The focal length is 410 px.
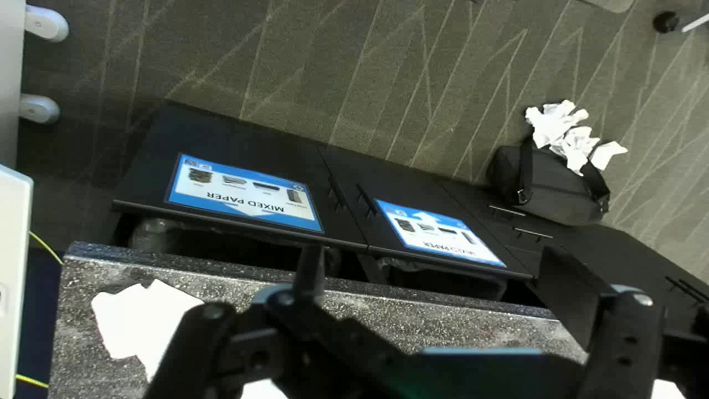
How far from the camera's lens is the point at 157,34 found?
109.9 centimetres

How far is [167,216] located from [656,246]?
212.4 cm

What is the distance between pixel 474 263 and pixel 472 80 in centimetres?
70.7

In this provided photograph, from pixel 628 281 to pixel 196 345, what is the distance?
55.01 inches

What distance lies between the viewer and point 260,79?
1203 millimetres

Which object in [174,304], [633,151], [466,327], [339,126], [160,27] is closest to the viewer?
[174,304]

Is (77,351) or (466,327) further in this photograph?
(466,327)

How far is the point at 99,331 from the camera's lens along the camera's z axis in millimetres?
539

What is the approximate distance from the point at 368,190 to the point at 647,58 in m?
1.18

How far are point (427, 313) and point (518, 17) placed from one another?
106.7 cm

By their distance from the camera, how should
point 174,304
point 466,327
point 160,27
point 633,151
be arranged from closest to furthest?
point 174,304 < point 466,327 < point 160,27 < point 633,151

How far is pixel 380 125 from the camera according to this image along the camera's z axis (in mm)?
1350

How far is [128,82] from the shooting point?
113.6 centimetres

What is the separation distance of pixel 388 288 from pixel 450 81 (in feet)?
2.96

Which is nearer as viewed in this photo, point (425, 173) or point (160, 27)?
point (160, 27)

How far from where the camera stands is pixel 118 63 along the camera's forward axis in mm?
1111

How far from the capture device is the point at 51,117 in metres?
1.12

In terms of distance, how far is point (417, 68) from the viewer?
1287 mm

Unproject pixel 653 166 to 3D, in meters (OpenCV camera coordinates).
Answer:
(1.229, -0.146, 1.680)

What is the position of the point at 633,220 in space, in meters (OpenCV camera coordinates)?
(1.223, 0.081, 1.791)

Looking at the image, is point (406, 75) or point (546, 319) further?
point (406, 75)

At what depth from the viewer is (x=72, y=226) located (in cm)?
129.9

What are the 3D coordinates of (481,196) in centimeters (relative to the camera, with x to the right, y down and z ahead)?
(44.0, -1.9, 142.2)
